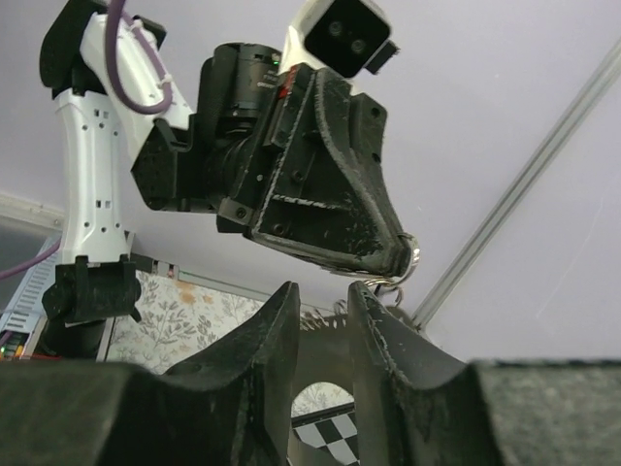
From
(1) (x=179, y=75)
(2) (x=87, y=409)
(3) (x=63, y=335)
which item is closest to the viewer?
(2) (x=87, y=409)

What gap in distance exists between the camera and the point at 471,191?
0.926m

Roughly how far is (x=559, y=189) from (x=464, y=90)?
0.962ft

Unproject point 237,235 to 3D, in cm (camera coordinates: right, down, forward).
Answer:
(-14.8, 0.5, 85.7)

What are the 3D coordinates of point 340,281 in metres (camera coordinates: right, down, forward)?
(0.069, 0.111, 0.970)

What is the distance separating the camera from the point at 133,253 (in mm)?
803

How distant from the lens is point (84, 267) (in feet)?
1.511

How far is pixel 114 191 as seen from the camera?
490mm

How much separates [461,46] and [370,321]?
78.9 centimetres

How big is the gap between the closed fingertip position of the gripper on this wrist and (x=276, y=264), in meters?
0.768

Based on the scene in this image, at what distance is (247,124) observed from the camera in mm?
291

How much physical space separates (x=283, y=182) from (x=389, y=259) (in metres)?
0.078

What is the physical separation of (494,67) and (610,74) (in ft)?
0.835

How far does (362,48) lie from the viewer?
0.829 feet

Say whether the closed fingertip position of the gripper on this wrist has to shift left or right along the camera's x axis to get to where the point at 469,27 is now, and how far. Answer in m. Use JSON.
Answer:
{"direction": "right", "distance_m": 0.279}

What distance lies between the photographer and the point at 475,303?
0.961 m

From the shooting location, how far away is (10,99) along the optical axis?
65.0cm

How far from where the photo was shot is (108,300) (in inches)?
18.81

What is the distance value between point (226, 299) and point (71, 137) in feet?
1.316

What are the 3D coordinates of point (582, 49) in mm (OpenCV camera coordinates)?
(537, -361, 805)

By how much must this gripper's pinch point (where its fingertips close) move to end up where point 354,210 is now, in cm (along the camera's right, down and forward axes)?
(1.5, -3.0, 3.3)

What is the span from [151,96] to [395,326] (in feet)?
1.166

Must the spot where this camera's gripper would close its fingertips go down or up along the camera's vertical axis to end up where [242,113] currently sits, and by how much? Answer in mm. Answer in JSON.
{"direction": "up", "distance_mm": 102}

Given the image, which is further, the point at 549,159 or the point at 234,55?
the point at 549,159

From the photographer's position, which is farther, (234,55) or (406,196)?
(406,196)

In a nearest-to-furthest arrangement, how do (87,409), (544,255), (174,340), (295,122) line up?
(87,409) < (295,122) < (174,340) < (544,255)

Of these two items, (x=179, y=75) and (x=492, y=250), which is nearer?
(x=179, y=75)
